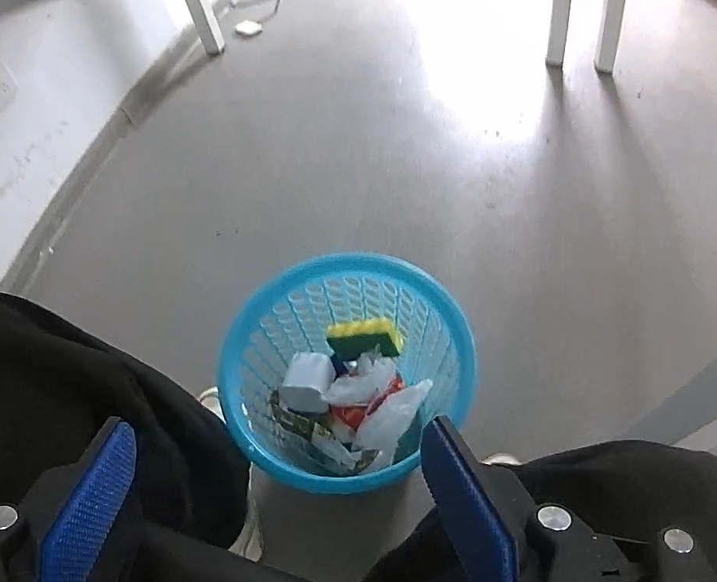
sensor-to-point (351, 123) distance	102.2 cm
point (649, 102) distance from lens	100.5 cm
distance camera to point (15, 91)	74.2 cm
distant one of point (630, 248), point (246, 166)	Point (246, 166)
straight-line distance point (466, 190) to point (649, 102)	64.6 cm
